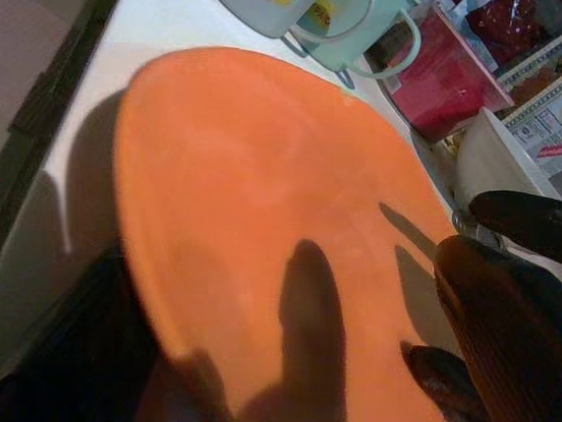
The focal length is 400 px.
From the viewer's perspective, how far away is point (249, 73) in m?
0.143

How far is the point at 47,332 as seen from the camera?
0.195 ft

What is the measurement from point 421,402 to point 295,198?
8.0cm

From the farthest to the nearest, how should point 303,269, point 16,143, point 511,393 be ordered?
point 16,143, point 303,269, point 511,393

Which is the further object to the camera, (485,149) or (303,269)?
(485,149)

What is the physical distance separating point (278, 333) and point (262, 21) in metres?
0.216

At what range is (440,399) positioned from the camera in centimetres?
13.1

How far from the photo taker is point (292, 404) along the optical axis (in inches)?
3.61

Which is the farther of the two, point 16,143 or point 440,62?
point 16,143

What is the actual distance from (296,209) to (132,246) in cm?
8.1

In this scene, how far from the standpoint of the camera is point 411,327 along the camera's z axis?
148 millimetres

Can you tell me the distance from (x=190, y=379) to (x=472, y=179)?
1.176 ft

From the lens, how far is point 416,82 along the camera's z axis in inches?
15.99

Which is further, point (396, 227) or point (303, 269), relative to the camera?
point (396, 227)

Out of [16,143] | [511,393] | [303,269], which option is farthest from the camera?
[16,143]

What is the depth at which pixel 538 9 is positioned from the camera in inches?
18.36

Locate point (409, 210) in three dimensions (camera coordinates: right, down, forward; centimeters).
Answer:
(6.5, 0.0, 20.1)

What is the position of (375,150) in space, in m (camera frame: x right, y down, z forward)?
(0.048, -0.030, 0.201)

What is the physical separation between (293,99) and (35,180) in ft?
0.323

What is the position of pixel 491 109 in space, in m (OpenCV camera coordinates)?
(0.215, -0.103, 0.406)

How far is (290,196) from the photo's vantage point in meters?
0.146

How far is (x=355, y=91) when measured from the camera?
13.93 inches

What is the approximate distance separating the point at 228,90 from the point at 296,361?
8.6 cm
